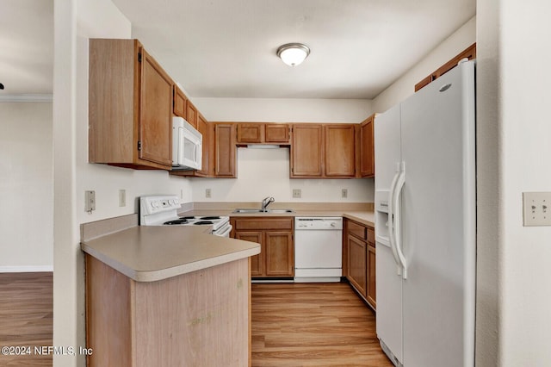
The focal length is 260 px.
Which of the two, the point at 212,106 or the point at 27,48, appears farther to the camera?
the point at 212,106

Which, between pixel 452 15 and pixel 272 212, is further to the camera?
pixel 272 212

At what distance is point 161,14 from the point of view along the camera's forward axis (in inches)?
75.2

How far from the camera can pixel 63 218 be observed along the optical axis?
1334mm

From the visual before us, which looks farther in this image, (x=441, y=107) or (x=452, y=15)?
(x=452, y=15)

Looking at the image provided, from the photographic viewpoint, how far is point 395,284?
167 cm

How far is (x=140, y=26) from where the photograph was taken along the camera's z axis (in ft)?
6.73

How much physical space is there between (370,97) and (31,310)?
4.66 meters

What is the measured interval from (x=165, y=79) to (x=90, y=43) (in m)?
0.53

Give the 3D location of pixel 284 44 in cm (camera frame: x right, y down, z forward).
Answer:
(8, -126, 232)

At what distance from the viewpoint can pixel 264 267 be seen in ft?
10.4

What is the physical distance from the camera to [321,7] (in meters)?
1.84

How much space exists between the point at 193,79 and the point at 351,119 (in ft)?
7.47

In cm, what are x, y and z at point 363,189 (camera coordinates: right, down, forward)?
(131, 10, 380)

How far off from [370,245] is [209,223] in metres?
1.52

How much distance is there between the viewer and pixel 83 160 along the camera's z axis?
1.43m

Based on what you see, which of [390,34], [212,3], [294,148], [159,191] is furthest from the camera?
[294,148]

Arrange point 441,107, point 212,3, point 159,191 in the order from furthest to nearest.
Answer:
point 159,191, point 212,3, point 441,107

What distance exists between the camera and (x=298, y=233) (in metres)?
3.18

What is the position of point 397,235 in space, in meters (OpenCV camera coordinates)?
(0.71, 0.30, 1.50)

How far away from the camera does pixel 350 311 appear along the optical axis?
2.45 metres

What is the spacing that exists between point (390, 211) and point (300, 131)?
86.3 inches

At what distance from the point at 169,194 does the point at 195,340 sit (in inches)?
81.7
